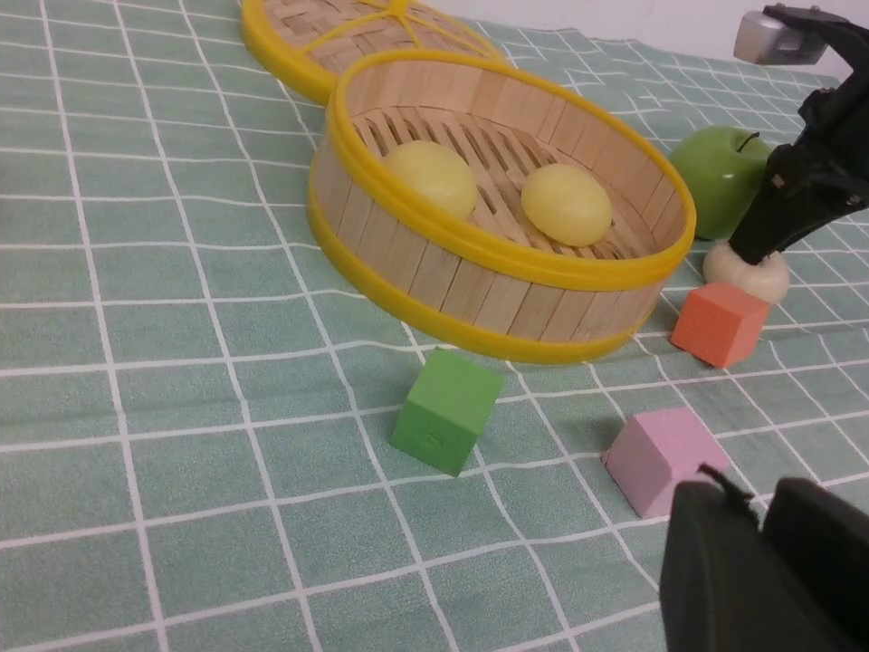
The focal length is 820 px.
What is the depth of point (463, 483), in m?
0.351
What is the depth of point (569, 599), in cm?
32.3
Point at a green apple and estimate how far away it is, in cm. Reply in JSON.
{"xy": [720, 155], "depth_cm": 54.1}
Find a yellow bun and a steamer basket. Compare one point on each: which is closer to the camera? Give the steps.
Yellow bun: at (564, 196), depth ≈ 46.3 cm
Steamer basket: at (528, 300), depth ≈ 39.7 cm
Depths: 39.7 < 46.3
Closer: steamer basket
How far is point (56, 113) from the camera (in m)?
0.449
